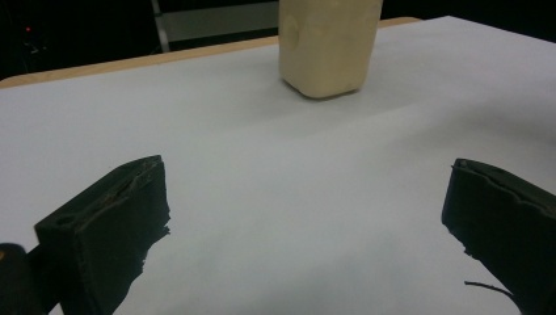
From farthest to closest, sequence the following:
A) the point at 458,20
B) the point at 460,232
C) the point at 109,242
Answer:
the point at 458,20, the point at 460,232, the point at 109,242

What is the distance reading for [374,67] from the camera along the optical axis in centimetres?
38.2

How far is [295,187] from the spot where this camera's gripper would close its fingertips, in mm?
98

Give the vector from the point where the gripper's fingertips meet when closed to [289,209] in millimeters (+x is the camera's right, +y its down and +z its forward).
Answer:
(-2, 27, 80)

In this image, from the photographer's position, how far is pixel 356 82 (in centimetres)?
31.1

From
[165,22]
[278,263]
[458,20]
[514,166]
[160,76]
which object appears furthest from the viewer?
[165,22]

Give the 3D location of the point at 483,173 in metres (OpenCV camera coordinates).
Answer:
(0.056, 0.004, 0.077)

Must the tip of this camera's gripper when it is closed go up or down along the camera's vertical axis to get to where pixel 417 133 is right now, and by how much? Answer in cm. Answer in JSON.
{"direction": "up", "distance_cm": 3.1}

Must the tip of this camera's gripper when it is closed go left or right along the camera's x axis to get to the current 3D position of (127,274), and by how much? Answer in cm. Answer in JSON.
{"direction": "left", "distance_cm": 4.6}

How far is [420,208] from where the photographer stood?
195mm

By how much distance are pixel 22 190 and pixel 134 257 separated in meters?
0.20

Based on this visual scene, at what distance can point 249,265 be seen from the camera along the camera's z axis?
161 mm

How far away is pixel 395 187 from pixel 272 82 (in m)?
0.20

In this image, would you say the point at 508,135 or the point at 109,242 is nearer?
the point at 109,242

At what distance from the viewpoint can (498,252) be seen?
74 millimetres

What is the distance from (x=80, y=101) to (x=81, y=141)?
0.260 feet

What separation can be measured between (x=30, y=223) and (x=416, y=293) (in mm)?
235

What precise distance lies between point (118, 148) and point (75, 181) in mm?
43

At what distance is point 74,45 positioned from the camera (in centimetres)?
147.4

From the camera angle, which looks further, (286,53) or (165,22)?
(165,22)

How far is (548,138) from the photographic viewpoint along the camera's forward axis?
0.858ft

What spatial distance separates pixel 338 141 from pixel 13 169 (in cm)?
26.2

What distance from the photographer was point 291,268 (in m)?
0.16

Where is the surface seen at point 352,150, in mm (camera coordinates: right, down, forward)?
(63, -7, 244)

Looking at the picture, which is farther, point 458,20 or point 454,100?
point 458,20

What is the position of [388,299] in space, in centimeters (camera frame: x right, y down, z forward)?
(5.8, 7.4, 14.7)

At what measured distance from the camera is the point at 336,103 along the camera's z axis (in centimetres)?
30.8
